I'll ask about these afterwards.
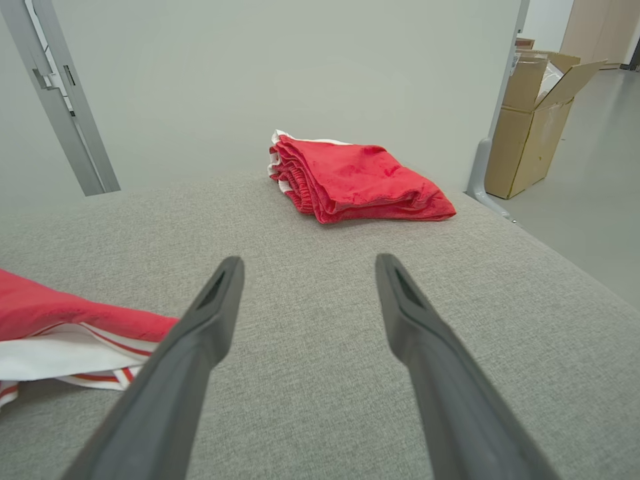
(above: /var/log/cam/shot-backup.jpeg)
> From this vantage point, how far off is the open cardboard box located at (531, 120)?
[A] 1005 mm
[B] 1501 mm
A
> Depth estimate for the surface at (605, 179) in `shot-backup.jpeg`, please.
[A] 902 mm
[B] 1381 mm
B
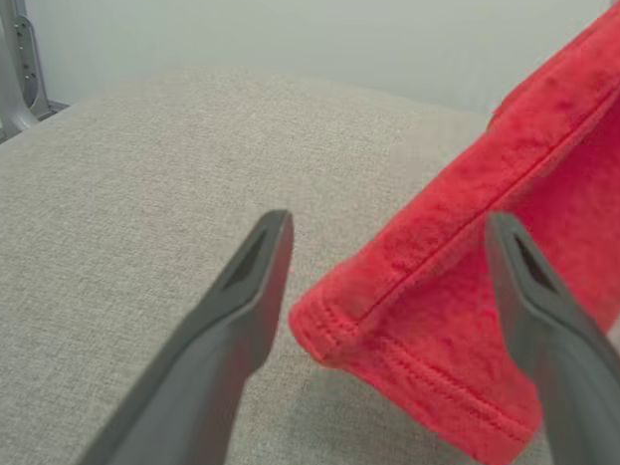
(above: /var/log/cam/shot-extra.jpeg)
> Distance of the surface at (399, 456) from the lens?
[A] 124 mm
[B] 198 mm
B
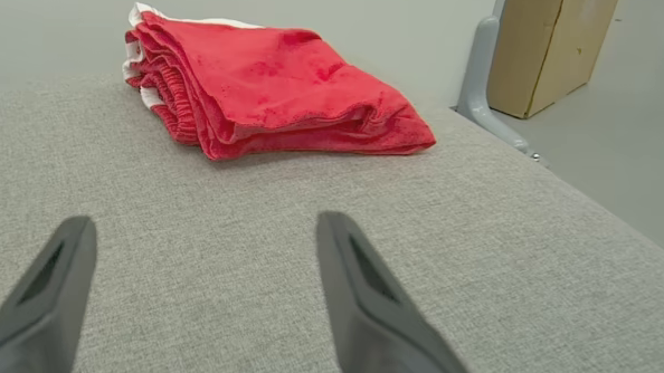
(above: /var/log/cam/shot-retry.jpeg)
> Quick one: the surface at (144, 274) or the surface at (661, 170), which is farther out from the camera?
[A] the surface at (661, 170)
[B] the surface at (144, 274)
A
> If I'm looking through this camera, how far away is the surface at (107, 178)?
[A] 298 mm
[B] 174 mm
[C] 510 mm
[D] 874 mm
A
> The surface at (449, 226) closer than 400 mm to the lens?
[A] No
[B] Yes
B
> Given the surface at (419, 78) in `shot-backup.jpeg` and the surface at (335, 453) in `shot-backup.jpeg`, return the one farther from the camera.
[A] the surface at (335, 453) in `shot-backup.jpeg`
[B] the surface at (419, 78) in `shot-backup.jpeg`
B
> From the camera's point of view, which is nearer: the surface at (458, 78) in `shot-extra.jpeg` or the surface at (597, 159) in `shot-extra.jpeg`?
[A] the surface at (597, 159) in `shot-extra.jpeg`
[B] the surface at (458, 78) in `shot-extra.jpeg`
A
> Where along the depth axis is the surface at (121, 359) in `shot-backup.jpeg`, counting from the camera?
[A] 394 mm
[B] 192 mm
B
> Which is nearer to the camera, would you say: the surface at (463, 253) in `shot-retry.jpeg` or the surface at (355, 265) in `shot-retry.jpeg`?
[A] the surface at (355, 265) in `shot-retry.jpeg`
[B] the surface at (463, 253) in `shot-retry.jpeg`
A
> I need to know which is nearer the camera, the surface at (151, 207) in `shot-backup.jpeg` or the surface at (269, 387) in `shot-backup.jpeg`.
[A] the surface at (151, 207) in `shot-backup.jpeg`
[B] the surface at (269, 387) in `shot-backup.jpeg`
B
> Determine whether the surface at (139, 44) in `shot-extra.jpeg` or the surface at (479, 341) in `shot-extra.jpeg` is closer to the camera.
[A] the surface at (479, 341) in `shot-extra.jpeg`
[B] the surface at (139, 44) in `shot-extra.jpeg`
A
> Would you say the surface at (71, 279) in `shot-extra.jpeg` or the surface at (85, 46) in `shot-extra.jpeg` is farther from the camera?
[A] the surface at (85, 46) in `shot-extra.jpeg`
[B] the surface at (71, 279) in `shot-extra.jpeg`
A
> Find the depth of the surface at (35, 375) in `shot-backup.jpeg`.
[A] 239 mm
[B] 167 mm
B
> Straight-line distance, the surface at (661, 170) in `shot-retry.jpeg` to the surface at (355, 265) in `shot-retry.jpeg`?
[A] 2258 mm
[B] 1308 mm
B
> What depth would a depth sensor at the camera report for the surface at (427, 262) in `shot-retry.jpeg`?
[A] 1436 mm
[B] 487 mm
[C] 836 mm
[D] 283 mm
D
